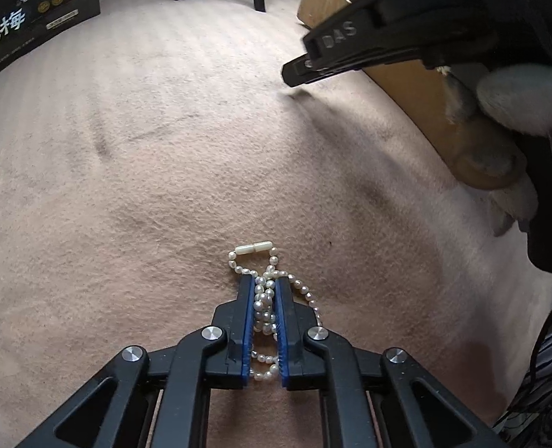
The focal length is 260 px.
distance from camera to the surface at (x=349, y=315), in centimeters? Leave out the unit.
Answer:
12.6
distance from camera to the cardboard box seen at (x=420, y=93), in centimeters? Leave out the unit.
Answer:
16.9
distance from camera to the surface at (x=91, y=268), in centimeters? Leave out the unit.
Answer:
10.5
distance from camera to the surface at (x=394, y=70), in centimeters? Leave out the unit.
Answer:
17.6
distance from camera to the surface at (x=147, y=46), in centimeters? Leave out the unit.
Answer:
17.2
